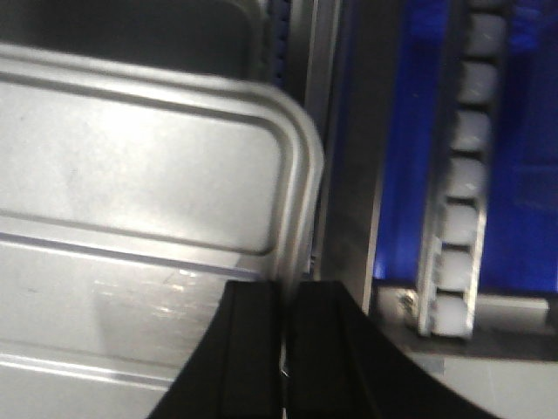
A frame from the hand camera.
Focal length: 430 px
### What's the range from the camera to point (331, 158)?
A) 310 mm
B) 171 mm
A)

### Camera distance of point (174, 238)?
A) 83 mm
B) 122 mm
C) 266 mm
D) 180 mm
B)

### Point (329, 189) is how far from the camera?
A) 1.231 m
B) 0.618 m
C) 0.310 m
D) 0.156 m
C)

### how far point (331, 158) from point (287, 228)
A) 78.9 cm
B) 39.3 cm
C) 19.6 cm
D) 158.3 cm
C)

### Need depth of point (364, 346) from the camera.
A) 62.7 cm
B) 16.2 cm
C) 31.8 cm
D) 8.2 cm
D)

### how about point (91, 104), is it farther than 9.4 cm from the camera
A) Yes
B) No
A)

